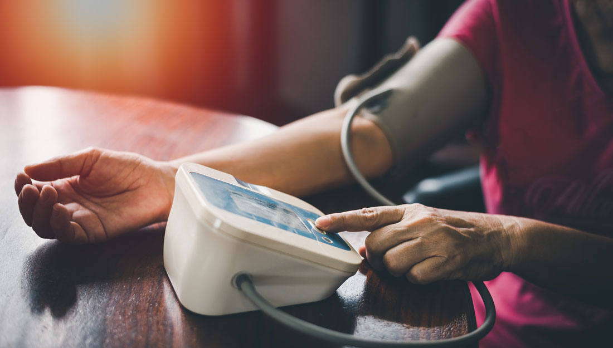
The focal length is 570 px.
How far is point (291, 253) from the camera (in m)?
0.36
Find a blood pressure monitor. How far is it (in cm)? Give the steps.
Position in the image: (248, 244)
Edges: (167, 224), (355, 271)
Size in pixels = √((355 - 167)² + (271 - 224)²) = 194 px
Actual size ≈ 12.4 cm
Distance from the camera = focal length × actual size / size in pixels = 570 × 12.4 / 194 = 36.4 cm
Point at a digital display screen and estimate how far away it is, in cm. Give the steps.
Position in the image: (263, 209)
Edges: (190, 175), (350, 249)
Size in pixels = √((350 - 190)² + (249 - 175)²) = 176 px
Actual size ≈ 12.0 cm
Distance from the camera = focal length × actual size / size in pixels = 570 × 12.0 / 176 = 38.9 cm
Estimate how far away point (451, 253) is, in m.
0.42
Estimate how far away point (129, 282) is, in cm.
39.2
